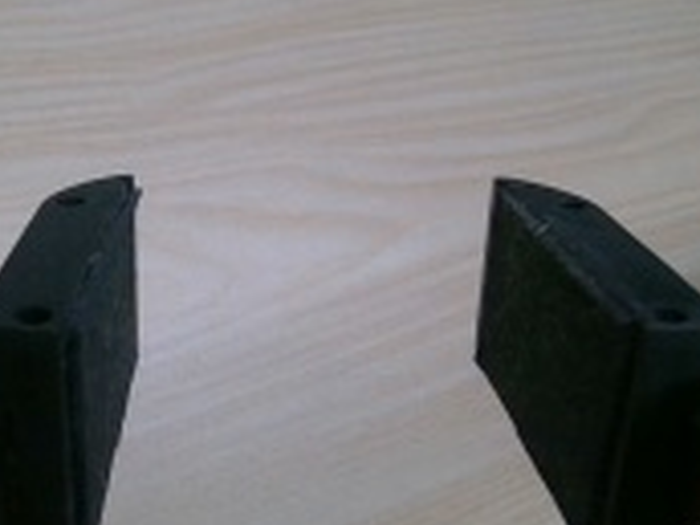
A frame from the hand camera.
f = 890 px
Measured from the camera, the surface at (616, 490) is 87 millimeters away.
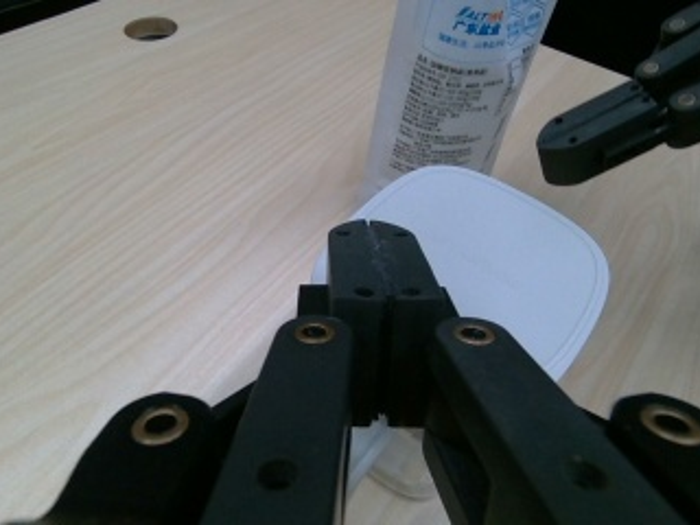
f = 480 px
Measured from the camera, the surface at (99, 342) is 239 millimeters away.
